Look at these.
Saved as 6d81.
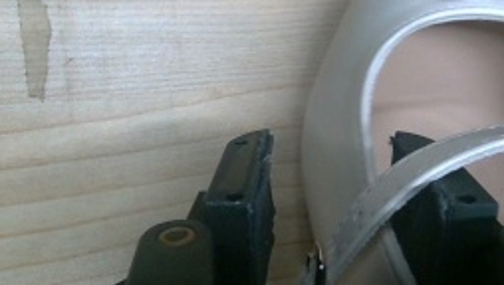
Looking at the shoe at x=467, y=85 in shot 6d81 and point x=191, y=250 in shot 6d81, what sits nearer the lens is point x=191, y=250 in shot 6d81.
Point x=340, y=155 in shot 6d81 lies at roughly 0.103 metres from the camera.
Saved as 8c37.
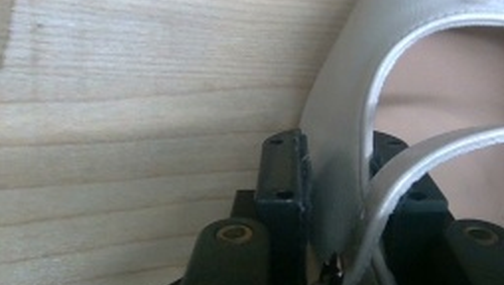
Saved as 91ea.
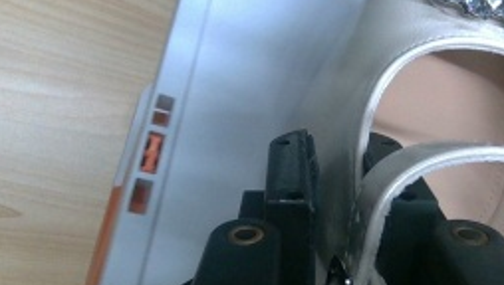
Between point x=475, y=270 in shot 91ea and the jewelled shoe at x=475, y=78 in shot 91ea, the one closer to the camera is point x=475, y=270 in shot 91ea.
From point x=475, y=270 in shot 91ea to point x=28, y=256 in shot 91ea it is 0.262 metres.
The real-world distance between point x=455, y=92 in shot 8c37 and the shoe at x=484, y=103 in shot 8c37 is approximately 0.014 metres.
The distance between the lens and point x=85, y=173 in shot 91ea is 0.284 metres.
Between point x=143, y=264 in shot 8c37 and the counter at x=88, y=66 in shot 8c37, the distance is 0.056 metres.
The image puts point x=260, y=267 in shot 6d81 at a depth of 0.083 metres.
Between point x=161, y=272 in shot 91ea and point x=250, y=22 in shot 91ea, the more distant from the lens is point x=250, y=22 in shot 91ea.
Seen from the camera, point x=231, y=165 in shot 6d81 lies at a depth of 0.093 metres.
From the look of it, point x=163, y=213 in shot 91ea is 0.122 metres from the camera.
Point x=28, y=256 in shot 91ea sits 0.261 metres from the camera.
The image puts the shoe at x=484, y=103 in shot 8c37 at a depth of 0.147 metres.
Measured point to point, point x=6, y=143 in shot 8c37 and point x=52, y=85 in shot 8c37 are 0.019 metres apart.
